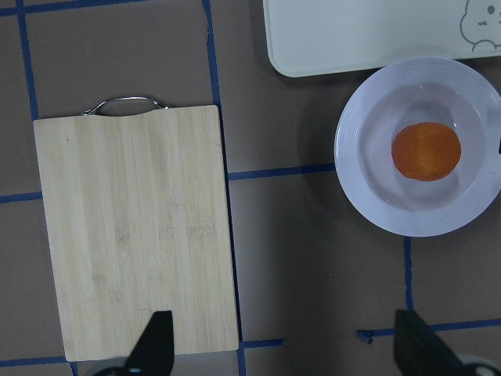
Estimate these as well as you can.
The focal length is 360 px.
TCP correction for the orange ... 7.1 in to the right and 3.0 in up
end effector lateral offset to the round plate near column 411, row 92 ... 7.3 in to the right
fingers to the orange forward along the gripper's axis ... 10.3 in
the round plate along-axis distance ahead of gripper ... 12.4 in
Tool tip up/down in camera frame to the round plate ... up
